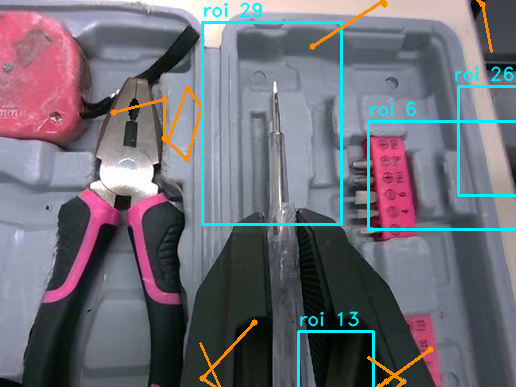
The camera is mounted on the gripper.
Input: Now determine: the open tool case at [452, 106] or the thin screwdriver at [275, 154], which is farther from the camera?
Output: the open tool case
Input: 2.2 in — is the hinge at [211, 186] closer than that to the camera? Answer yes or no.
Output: no
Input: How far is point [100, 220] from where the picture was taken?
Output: roughly 4.9 in
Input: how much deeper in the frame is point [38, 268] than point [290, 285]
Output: roughly 1.4 in
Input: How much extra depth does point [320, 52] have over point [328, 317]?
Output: roughly 3.9 in
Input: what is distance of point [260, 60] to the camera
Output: roughly 6.2 in
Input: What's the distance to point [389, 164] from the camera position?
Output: roughly 5.6 in
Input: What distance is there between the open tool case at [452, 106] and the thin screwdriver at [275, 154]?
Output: roughly 3.9 in
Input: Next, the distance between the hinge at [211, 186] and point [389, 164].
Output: roughly 3.1 in
